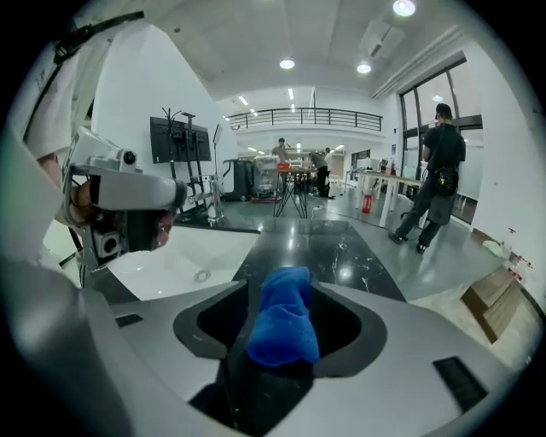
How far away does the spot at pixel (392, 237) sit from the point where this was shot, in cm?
Approx. 134.0 cm
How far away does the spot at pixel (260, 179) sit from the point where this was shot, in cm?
Approx. 280.7 cm
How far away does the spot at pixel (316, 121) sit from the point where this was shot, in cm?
Approx. 489.1 cm
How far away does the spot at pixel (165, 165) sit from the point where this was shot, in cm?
Approx. 159.7 cm
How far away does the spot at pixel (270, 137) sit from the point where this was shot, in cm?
Approx. 535.1 cm
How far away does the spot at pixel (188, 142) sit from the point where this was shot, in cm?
Approx. 161.2 cm
